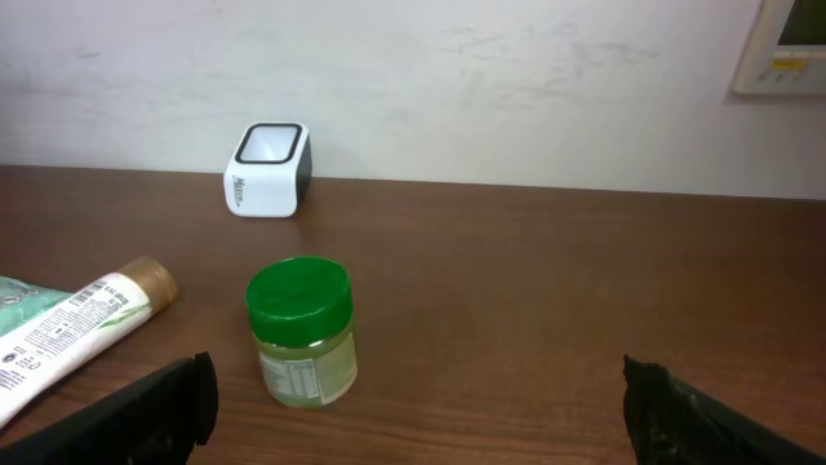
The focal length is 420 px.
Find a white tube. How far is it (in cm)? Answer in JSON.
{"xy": [67, 335], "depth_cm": 29.7}
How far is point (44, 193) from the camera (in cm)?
60.1
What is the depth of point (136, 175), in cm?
65.9
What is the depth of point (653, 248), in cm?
47.0
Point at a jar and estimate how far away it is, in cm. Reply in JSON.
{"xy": [300, 297], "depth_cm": 25.9}
